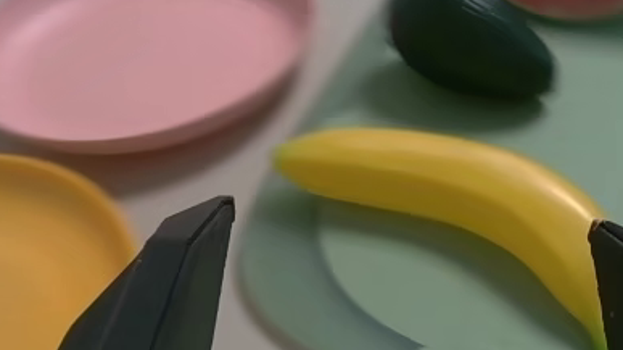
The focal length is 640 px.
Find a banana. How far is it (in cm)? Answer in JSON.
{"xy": [490, 191], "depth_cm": 23.2}
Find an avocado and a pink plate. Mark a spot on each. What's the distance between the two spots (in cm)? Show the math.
Avocado: pixel (457, 33), depth ≈ 29.1 cm
Pink plate: pixel (136, 49), depth ≈ 35.6 cm
Gap across the image ≈ 17.0 cm
Depth gap = 35.6 - 29.1 = 6.5 cm
Total distance = √(gap across the image² + depth gap²) = √(17.0² + 6.5²) = 18.2 cm
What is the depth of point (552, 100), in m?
0.313
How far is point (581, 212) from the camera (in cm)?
22.3
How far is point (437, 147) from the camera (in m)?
0.245
